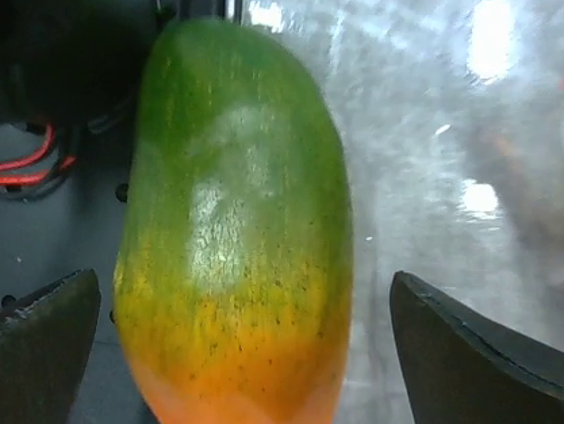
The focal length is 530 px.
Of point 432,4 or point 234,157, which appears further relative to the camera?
point 432,4

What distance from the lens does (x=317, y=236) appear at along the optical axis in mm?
122

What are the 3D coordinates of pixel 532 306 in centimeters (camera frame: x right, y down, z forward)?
(7.6, 2.9, 16.4)

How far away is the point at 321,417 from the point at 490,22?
0.13 meters

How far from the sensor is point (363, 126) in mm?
170

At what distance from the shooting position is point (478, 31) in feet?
0.54

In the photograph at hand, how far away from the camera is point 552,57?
0.16 metres

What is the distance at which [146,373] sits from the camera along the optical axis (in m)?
0.12

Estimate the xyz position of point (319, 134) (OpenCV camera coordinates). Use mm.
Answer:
(9, -19, 129)

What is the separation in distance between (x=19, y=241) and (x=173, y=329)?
0.09 metres

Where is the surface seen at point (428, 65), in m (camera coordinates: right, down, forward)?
(0.045, -0.045, 0.167)

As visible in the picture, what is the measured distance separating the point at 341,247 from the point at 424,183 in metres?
0.05

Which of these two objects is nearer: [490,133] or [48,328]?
[48,328]

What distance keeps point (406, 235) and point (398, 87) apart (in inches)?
1.82

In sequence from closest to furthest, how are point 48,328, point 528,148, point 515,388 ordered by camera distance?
1. point 515,388
2. point 48,328
3. point 528,148

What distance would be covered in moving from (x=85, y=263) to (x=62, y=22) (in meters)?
0.11

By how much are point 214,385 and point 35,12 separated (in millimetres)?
81

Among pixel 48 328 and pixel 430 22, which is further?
pixel 430 22

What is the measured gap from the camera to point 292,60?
0.14m

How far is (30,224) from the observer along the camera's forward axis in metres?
0.18

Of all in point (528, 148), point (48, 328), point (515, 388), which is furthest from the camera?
point (528, 148)

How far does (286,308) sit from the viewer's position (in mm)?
116

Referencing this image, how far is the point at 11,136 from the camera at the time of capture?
0.18 metres
